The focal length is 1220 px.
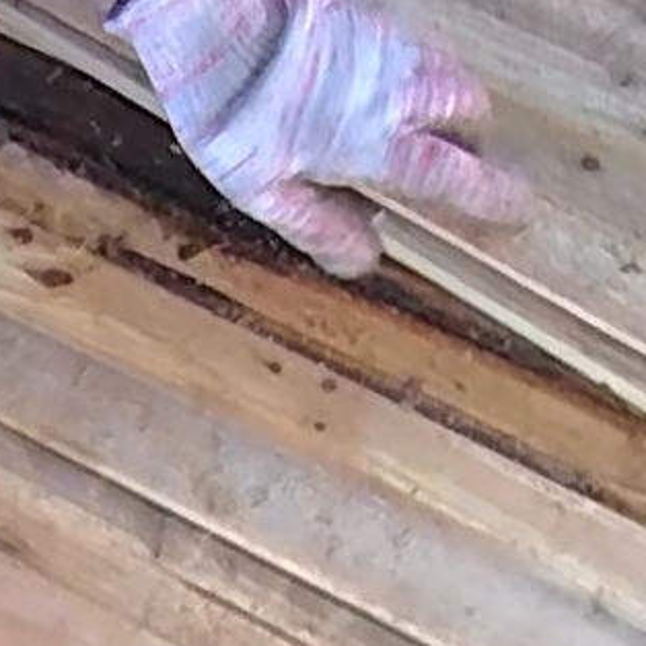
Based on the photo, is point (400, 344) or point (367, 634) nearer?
point (367, 634)

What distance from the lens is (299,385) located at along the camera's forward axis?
0.493 meters

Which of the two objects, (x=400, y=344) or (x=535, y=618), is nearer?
(x=535, y=618)

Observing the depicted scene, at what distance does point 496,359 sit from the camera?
1.661ft

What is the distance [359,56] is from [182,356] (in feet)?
0.466

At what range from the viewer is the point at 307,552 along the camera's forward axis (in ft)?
1.515

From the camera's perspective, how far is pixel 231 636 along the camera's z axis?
0.449 meters

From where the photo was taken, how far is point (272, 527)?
46.6 cm

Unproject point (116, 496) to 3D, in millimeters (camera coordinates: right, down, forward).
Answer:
(-79, 67, 468)

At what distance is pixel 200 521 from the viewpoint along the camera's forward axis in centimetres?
46.6

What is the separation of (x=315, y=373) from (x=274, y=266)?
2.09 inches

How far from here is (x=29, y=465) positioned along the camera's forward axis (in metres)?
0.471

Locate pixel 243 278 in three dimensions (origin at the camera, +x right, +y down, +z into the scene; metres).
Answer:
(-0.033, -0.018, 0.515)

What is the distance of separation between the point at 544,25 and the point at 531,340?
177 mm

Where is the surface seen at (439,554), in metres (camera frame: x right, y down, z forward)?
(0.045, 0.089, 0.467)

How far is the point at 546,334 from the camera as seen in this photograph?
0.504 meters

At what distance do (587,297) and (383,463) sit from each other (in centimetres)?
10.7

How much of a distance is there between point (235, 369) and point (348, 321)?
0.052 m

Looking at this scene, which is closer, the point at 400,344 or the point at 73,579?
the point at 73,579

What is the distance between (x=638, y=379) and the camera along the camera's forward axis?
491 mm

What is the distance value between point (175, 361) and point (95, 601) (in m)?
0.102
